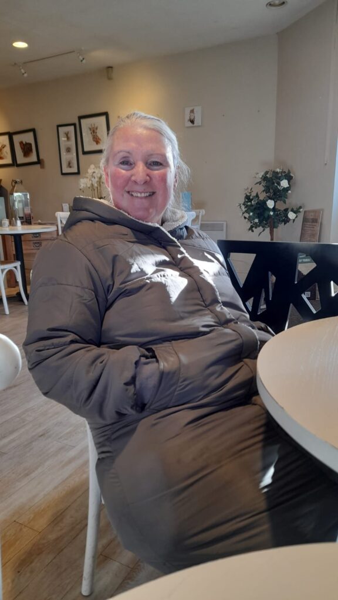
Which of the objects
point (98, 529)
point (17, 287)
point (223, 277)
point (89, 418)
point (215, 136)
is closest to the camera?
point (89, 418)

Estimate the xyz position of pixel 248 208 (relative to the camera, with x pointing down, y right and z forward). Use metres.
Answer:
(-0.87, 0.75, 3.61)

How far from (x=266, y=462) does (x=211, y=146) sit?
13.6 ft

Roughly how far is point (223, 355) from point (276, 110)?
3.85 meters

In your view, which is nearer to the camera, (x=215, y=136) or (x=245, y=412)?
(x=245, y=412)

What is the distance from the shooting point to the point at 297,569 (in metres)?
0.31

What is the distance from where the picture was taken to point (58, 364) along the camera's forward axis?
79 centimetres

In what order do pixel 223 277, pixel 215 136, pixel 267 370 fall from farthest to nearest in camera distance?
1. pixel 215 136
2. pixel 223 277
3. pixel 267 370

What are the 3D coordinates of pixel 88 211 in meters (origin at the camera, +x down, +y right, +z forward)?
(-0.24, -0.22, 1.04)

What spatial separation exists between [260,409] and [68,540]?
30.5 inches

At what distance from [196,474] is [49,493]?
0.87 m

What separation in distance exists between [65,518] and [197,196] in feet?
12.7

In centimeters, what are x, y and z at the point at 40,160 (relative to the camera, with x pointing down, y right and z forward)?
(-197, -181, 535)

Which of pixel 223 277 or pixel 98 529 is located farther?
pixel 223 277

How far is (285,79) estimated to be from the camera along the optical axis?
3.74 metres

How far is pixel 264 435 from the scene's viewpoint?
0.81 metres

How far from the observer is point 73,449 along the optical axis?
1.60 m

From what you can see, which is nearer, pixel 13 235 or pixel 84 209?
pixel 84 209

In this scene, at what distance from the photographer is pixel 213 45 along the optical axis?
405 centimetres

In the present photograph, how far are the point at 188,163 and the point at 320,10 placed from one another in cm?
186

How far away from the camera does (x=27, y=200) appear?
5.29 metres

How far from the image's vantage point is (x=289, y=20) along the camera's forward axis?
3.50 metres

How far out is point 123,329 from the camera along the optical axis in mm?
912
